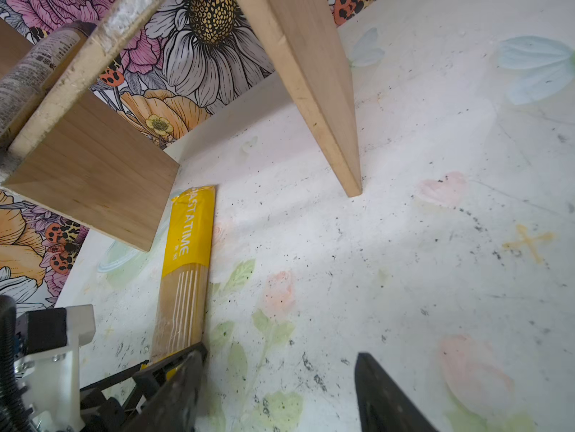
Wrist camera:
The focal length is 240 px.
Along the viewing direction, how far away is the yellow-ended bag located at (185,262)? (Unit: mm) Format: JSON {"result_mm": 307}
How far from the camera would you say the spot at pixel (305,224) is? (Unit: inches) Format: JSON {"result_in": 10.8}
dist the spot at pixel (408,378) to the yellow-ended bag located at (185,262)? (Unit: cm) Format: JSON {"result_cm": 26.4}
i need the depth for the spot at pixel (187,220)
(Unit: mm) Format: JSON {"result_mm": 353}
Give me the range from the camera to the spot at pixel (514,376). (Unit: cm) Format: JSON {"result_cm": 14.2}
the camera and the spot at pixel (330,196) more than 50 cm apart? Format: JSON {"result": false}
